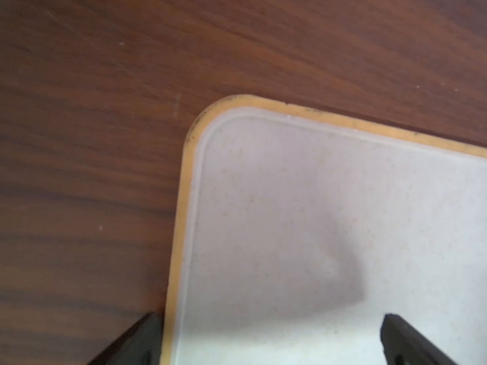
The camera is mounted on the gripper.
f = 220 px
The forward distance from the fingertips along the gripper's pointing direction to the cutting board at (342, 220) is 2.5cm.
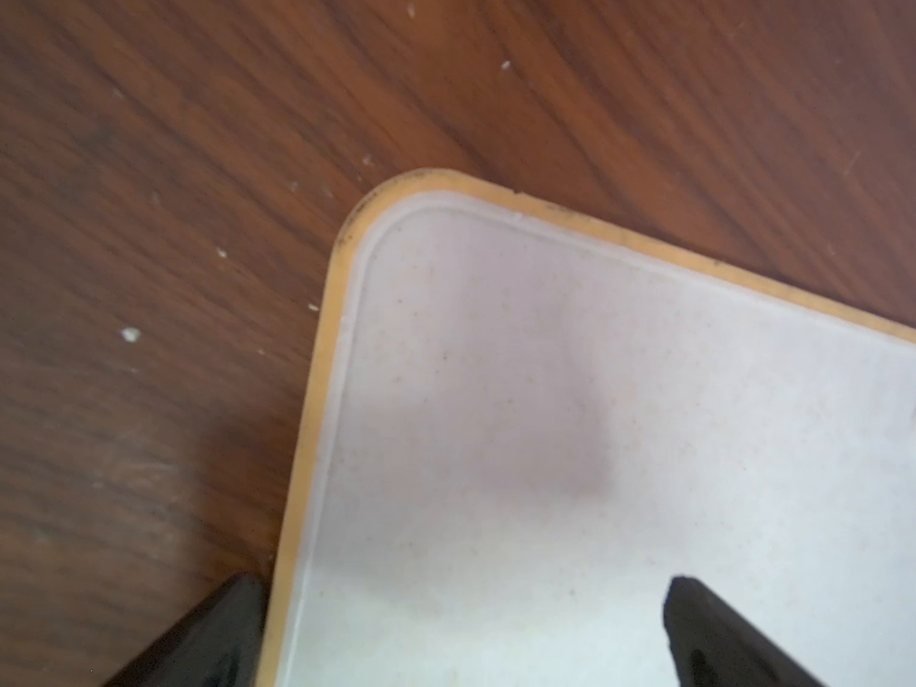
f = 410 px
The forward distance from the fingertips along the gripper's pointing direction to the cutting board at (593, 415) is 3.0cm.
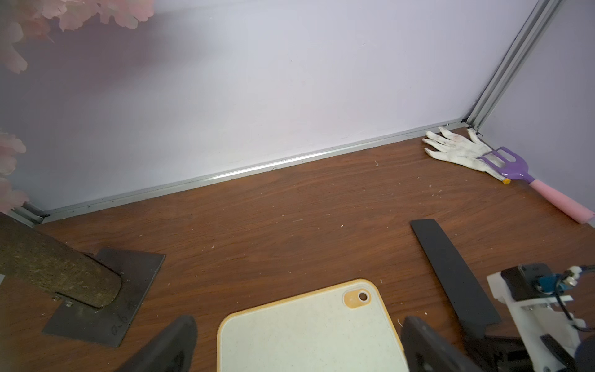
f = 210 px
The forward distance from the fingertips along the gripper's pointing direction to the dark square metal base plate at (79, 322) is 14.8cm.
